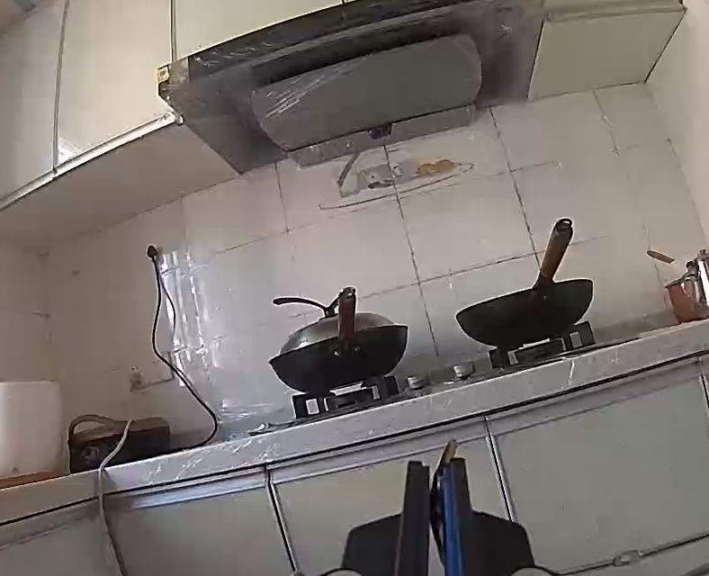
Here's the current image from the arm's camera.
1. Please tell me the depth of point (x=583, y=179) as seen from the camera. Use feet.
4.8 ft
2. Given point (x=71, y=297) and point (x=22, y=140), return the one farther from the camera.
point (x=71, y=297)
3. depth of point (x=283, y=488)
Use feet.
3.0 ft
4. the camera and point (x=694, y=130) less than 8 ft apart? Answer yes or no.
yes
